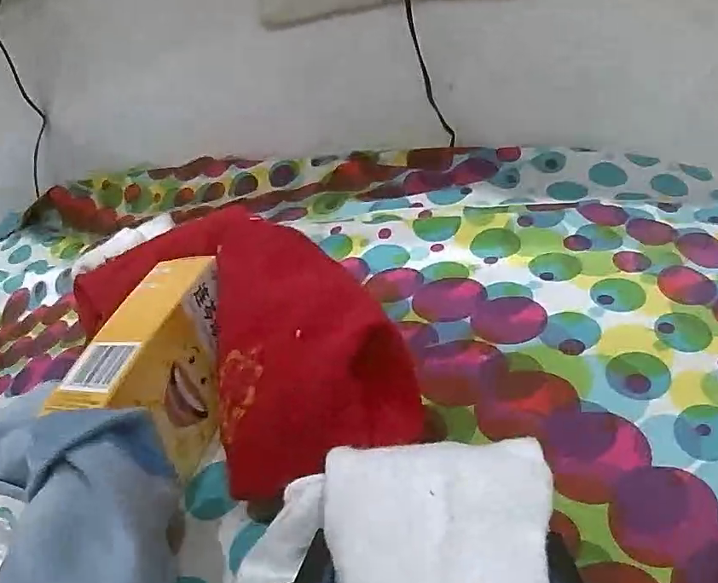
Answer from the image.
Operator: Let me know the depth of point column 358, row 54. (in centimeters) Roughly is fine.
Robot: 33 centimeters.
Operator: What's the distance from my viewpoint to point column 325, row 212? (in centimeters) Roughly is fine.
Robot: 32 centimeters.
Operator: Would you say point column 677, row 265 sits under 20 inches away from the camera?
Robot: Yes.
